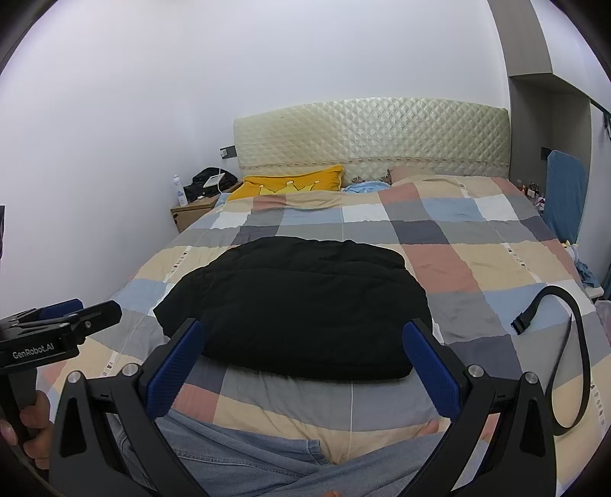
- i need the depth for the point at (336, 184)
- 121.0 cm
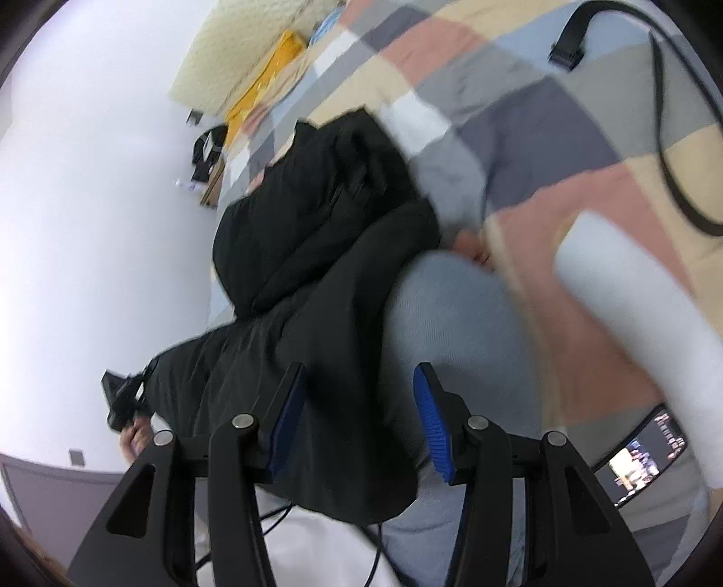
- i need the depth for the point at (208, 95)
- 103.0 cm
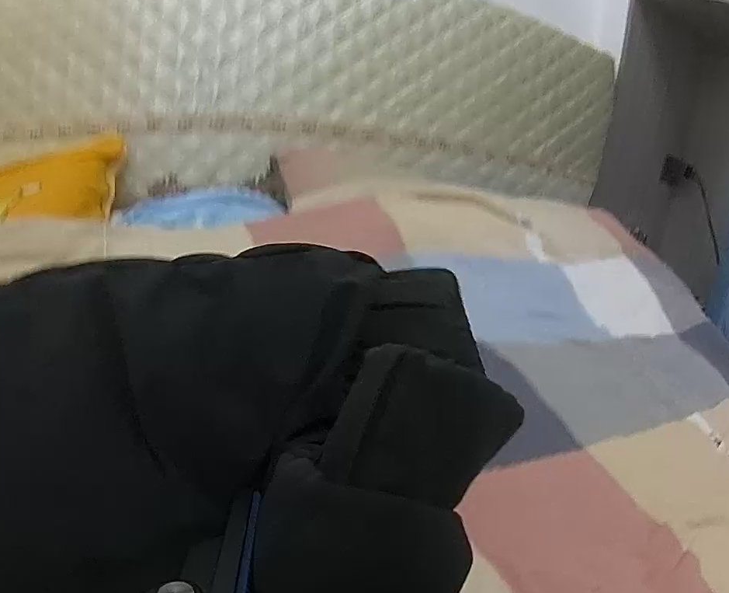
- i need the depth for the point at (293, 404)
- 11.5 cm
